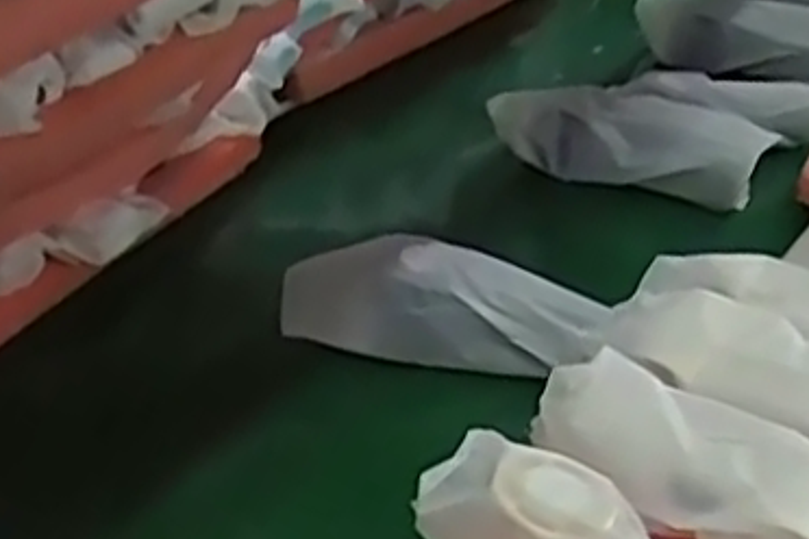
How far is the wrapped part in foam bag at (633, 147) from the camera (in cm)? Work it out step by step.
Edge pixels: (486, 111), (756, 164)
True span ≈ 20.1 cm
Span in pixels = sqrt((756 - 486)^2 + (164 - 111)^2) = 275 px
Focal length ≈ 1230 px
Depth = focal length * true span / span in pixels = 1230 * 20.1 / 275 = 89.9 cm
